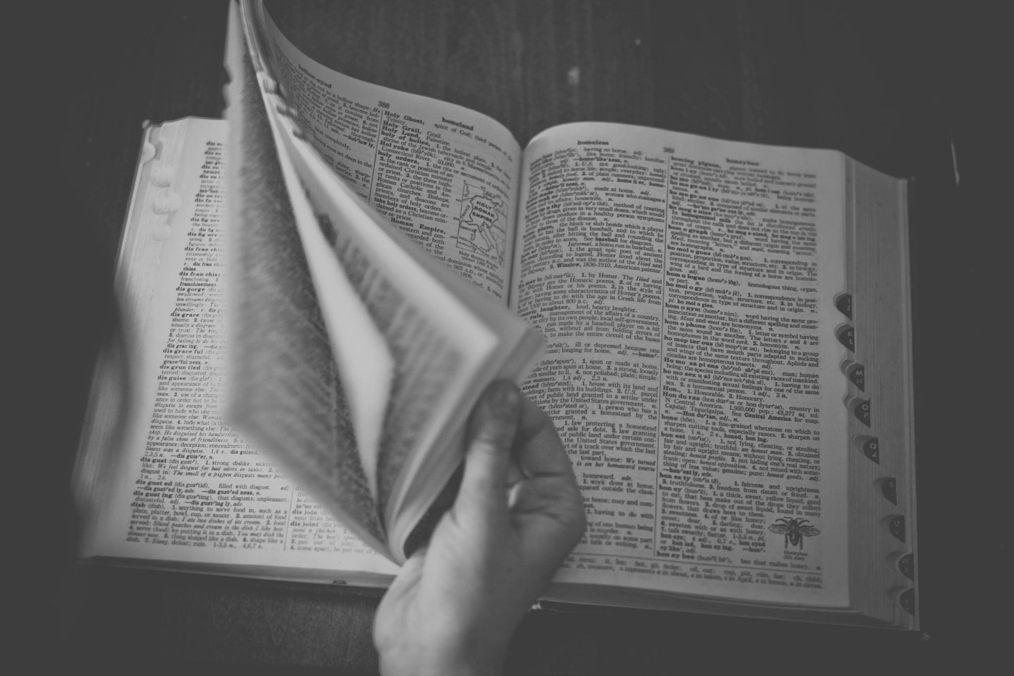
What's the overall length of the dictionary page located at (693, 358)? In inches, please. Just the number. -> 9.3
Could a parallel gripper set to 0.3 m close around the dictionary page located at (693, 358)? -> Yes.
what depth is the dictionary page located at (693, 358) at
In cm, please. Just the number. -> 46.6
